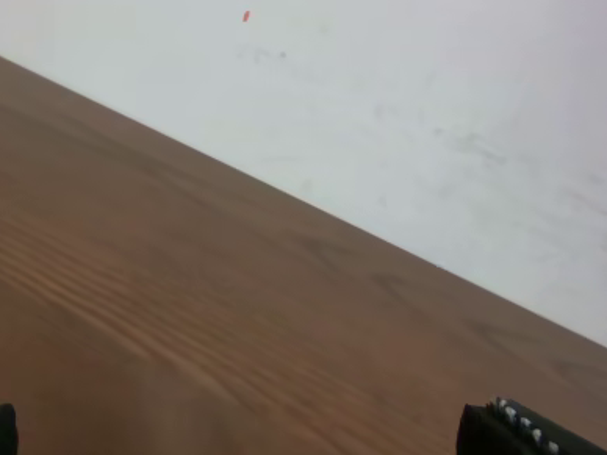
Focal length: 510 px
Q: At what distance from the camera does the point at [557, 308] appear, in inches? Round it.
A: ~25 inches
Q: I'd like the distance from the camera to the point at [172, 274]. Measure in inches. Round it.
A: ~16 inches
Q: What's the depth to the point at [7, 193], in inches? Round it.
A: ~15 inches
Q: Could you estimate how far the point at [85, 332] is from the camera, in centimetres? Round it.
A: ~31 centimetres
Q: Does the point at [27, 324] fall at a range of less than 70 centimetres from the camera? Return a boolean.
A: true
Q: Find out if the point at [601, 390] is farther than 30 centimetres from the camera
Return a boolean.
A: true
